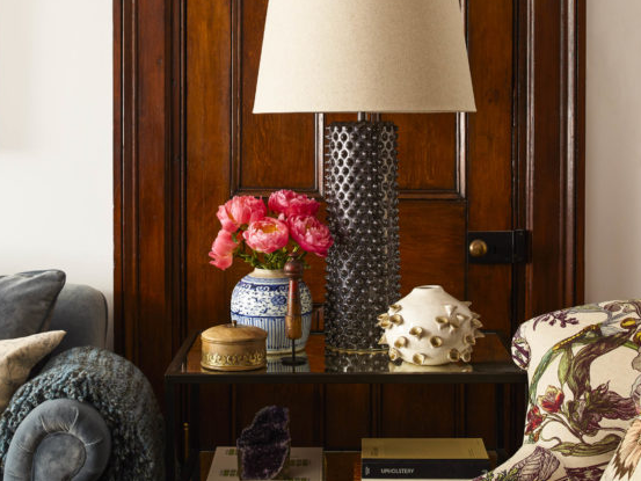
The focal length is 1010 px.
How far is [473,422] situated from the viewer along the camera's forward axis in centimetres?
269

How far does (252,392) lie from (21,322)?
0.69 m

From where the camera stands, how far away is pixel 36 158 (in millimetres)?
2626

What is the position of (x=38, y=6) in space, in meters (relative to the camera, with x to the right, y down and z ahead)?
(-0.73, -0.61, 2.60)

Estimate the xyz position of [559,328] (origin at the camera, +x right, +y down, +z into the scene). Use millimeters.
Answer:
(467, 172, 1995)

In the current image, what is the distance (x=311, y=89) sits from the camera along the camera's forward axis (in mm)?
2060

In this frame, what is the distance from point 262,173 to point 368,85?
2.15 feet

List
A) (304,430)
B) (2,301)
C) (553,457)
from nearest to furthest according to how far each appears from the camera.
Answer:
(553,457) → (2,301) → (304,430)

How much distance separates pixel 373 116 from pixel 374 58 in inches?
22.5

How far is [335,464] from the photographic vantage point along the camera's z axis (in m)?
2.45

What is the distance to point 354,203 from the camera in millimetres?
2236

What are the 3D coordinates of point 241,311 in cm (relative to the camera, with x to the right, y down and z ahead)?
(-18, 16, 225)

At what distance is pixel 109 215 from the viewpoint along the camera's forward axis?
263 centimetres

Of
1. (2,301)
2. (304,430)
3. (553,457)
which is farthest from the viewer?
(304,430)

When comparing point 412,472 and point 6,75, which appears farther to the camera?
point 6,75

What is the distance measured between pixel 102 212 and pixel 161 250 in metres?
0.19

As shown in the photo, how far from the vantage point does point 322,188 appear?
2.63 m

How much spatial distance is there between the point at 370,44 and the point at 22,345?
3.13 feet

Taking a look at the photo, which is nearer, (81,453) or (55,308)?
(81,453)

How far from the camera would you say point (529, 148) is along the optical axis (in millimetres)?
2595

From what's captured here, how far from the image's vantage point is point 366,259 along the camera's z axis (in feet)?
7.36

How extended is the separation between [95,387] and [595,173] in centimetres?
139

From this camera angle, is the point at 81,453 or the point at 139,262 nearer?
the point at 81,453
